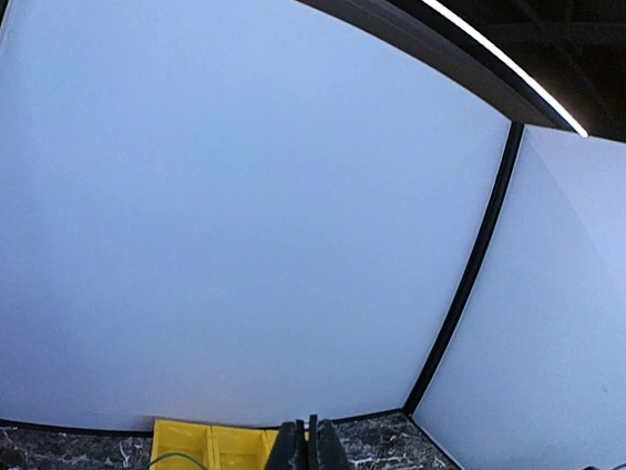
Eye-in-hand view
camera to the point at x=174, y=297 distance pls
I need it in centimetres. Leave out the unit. 68.0
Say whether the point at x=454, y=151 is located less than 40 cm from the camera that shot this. no
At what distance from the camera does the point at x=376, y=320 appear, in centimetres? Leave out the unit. 94.4
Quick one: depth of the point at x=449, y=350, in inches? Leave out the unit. 42.6
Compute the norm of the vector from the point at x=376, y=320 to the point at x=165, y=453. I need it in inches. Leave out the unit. 23.4
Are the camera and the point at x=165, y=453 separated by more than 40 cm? yes
